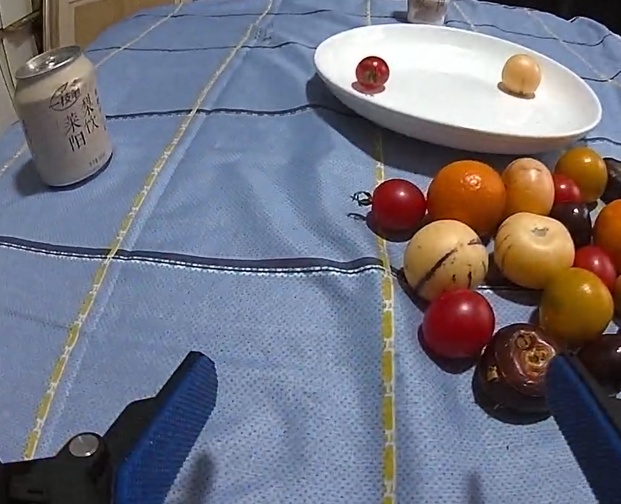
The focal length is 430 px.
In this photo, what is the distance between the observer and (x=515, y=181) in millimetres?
213

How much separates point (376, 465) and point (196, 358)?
0.275 feet

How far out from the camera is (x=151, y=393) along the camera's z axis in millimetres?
172

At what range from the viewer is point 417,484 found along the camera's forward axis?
0.14 meters

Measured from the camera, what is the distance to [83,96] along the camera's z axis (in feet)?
0.82

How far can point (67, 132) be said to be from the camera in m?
0.25

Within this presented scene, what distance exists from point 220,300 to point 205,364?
95 mm

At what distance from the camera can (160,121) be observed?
33.7cm

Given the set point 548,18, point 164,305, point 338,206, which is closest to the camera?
point 164,305

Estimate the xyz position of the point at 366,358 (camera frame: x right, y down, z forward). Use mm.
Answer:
(24, 47, 182)

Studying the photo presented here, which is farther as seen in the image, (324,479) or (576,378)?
(324,479)

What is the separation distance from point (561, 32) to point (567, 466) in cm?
70.6

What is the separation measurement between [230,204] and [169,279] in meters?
0.06

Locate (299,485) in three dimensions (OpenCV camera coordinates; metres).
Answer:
(-0.007, 0.087, 0.143)

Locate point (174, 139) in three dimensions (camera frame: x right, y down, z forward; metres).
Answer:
(-0.108, -0.085, 0.314)

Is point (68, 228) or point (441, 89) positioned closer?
point (68, 228)

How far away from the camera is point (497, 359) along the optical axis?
6.23 inches

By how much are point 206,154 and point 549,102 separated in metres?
0.31

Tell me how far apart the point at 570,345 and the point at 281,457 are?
0.439 ft

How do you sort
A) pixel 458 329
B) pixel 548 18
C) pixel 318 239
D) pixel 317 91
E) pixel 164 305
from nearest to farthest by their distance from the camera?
pixel 458 329
pixel 164 305
pixel 318 239
pixel 317 91
pixel 548 18

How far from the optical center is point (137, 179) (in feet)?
0.92

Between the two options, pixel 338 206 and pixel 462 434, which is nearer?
pixel 462 434

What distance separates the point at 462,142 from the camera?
258 mm
